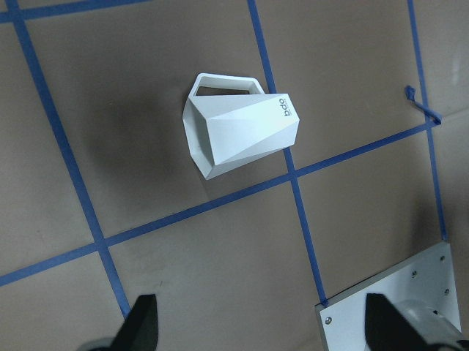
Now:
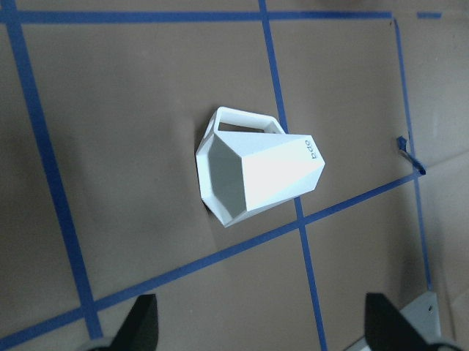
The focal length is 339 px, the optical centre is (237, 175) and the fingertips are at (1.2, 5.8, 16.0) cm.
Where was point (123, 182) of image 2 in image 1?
[120, 144]
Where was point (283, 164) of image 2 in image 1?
[252, 122]
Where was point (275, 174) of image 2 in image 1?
[243, 132]
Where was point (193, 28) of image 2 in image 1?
[174, 3]
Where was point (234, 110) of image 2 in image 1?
[215, 75]
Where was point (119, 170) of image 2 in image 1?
[115, 134]
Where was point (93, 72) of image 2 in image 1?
[87, 53]
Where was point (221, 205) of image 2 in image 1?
[206, 162]
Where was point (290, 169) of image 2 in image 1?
[259, 127]
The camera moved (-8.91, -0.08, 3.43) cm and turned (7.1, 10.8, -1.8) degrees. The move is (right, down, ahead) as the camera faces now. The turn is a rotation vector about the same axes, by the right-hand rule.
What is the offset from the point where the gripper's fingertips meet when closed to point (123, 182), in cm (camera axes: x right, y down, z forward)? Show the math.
Same point in image 1: (120, 144)
Lens distortion: small
Without the rotation = (120, 144) rotated by (-7.1, -10.8, 1.8) degrees = (44, 180)
Shift in x = 44 - 123 = -79 px
Pixels from centre = 44 - 237 = -193 px
Depth = (focal length · move right - pixels from centre · move ahead) / shift = (339 · (-8.91) - (-193) · 3.43) / (-79) = (-3020.49 - (-661.99)) / (-79) = -2358.5 / (-79) = 29.9 cm
Right of the camera = (x - centre x) · depth / focal length = (123 - 237) · 29.9 / 339 = -10.1 cm
Down from the camera = (y - centre y) · depth / focal length = (182 - 175) · 29.9 / 339 = 0.6 cm
From the fingertips = (right, down, depth) - fingertips = (-10.1, 0.6, 29.9) - (1.2, 5.8, 16.0) = (-11.3, -5.2, 13.9) cm
Would closing now pinch that exact spot? no
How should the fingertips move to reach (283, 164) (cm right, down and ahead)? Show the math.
Same point in image 1: (252, 122)
Lens distortion: small
Without the rotation = (252, 122) rotated by (-7.1, -10.8, 1.8) degrees = (189, 164)
Shift in x = 189 - 283 = -94 px
Pixels from centre = 189 - 237 = -48 px
Depth = (focal length · move right - pixels from centre · move ahead) / shift = (339 · (-8.91) - (-48) · 3.43) / (-94) = (-3020.49 - (-164.64)) / (-94) = -2855.85 / (-94) = 30.4 cm
Right of the camera = (x - centre x) · depth / focal length = (283 - 237) · 30.4 / 339 = 4.1 cm
Down from the camera = (y - centre y) · depth / focal length = (164 - 175) · 30.4 / 339 = -1.0 cm
From the fingertips = (right, down, depth) - fingertips = (4.1, -1.0, 30.4) - (1.2, 5.8, 16.0) = (2.9, -6.8, 14.4) cm
Would closing now pinch that exact spot? no
